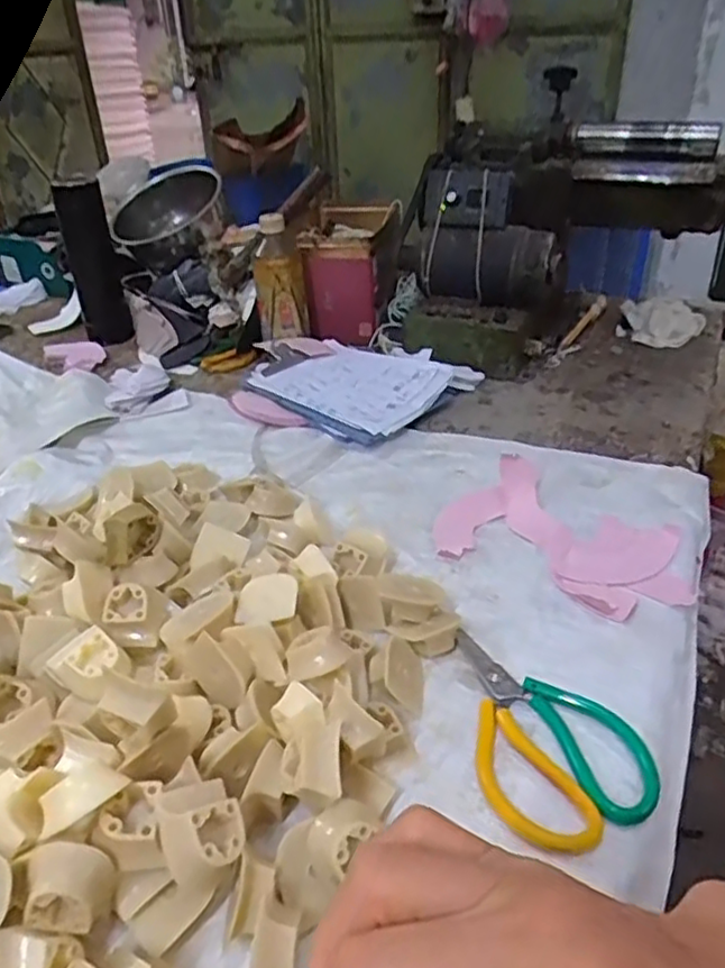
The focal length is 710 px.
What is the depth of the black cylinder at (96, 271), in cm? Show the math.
Endpoints: (73, 178), (112, 345)
True size ≈ 24.4 cm
Apparent size = sqrt((112 - 73)^2 + (345 - 178)^2) = 171 px
Distance = focal length * true size / apparent size = 710 * 24.4 / 171 = 101.3 cm
